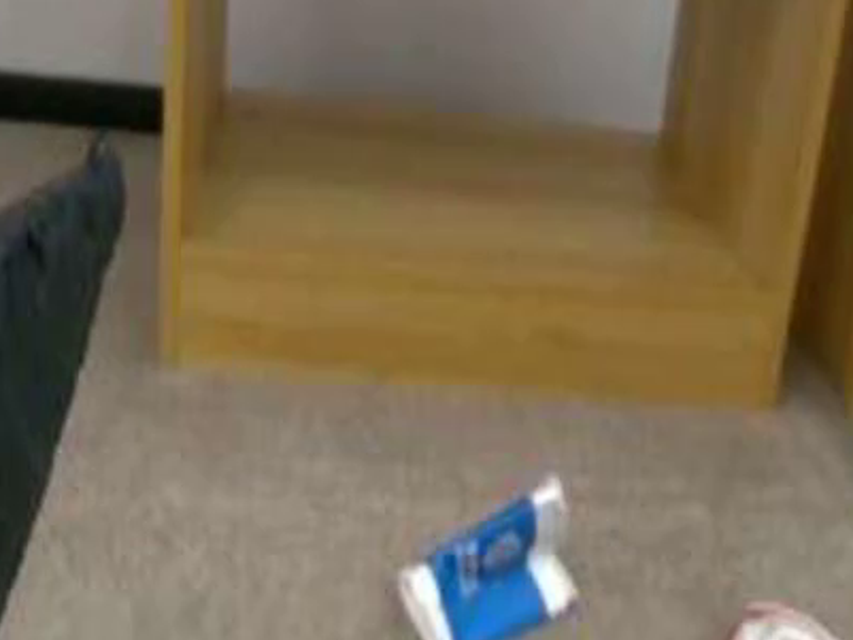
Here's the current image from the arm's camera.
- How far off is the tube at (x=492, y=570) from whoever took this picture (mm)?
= 694
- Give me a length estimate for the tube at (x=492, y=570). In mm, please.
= 113
